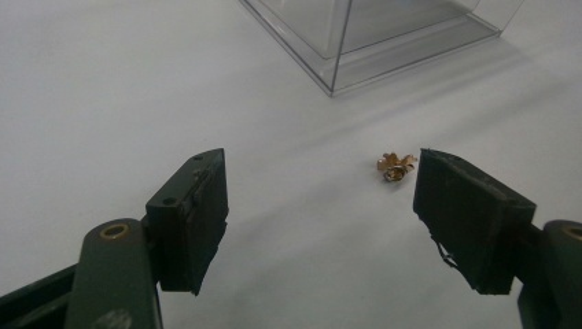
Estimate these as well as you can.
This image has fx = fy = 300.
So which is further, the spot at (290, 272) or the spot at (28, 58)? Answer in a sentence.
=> The spot at (28, 58) is more distant.
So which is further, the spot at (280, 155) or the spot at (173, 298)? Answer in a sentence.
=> The spot at (280, 155) is more distant.
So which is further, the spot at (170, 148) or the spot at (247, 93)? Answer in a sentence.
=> The spot at (247, 93) is more distant.
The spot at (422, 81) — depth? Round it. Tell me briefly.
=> Maybe 19 cm.
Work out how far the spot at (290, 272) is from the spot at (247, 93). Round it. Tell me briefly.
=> Around 11 cm.
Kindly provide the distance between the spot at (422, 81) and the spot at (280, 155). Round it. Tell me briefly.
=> Just about 11 cm.
